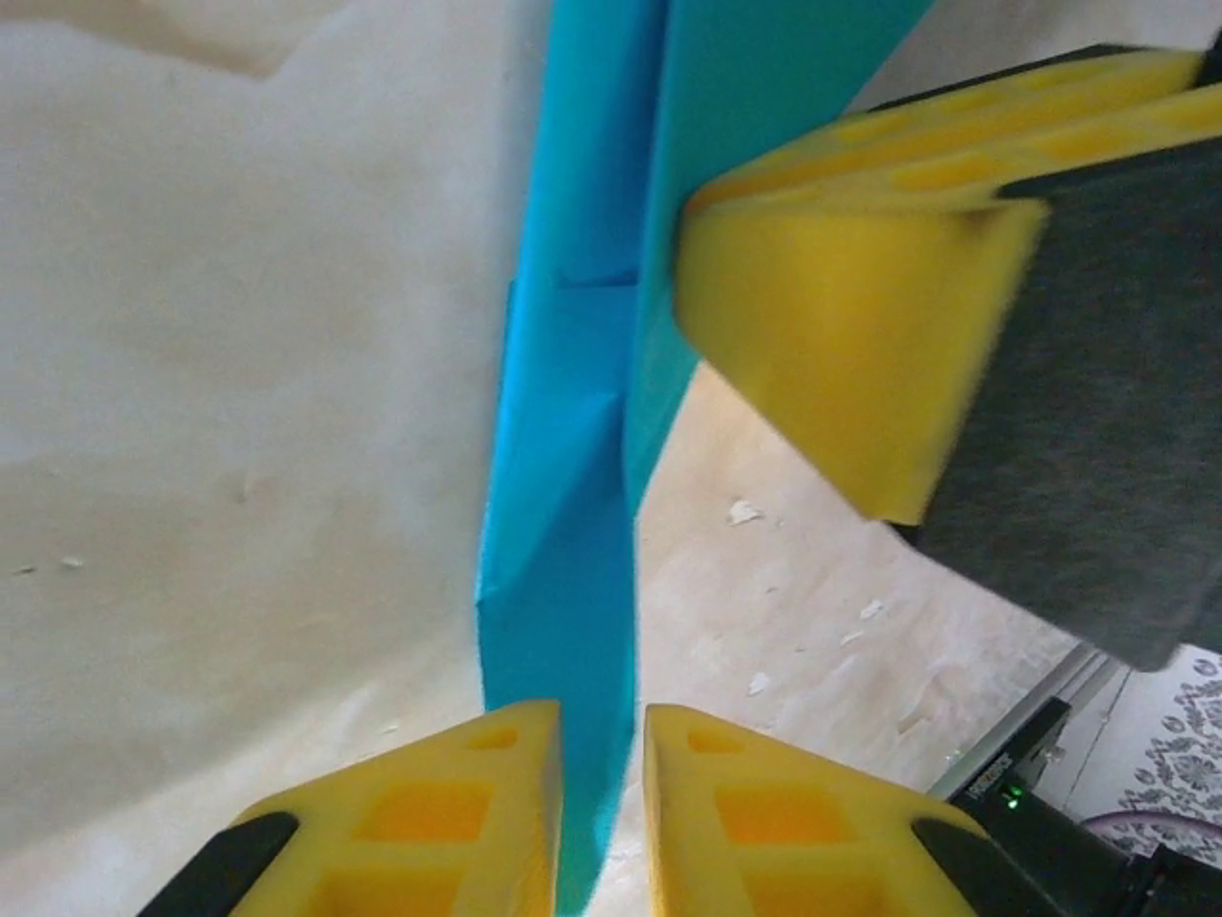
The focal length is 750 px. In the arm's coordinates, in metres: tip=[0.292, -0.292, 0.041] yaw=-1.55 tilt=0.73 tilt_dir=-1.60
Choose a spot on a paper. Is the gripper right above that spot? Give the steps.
Paper: pixel (571, 478)
Where the gripper would land: (531, 673)
Gap right in the image ≈ 0.012 m
Gap up in the image ≈ 0.024 m
Image right, in the arm's axes = (cos(yaw), sin(yaw)) = (cos(-1.55), sin(-1.55)) = (0.021, -1.000)
Image up, in the arm's axes = (-sin(yaw), cos(yaw)) = (1.000, 0.021)
Move = gap right * image right + gap up * image up = 0.012 * (0.021, -1.000) + 0.024 * (1.000, 0.021) = (0.024, -0.011) m
Goal = tip + move = (0.292, -0.292) + (0.024, -0.011) = (0.316, -0.303) m
Distance to move = sqrt(0.024^2 + (-0.011)^2) = 0.026 m
Lined up (within 0.02 m)? 0.026 >= 0.02, so no
